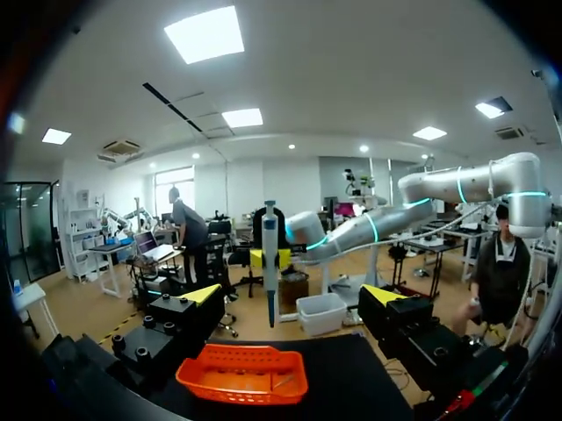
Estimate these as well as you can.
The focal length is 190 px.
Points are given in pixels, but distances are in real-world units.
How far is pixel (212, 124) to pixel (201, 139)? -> 2.5 feet.
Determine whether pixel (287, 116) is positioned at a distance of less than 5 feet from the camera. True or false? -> False.
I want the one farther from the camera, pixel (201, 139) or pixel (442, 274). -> Pixel (201, 139).
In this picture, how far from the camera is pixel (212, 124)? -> 8.9 feet.
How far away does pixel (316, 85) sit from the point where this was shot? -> 6.1 feet.
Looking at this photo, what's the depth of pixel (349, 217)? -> 16.6 feet.
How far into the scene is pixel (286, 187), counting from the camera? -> 16.9 feet.
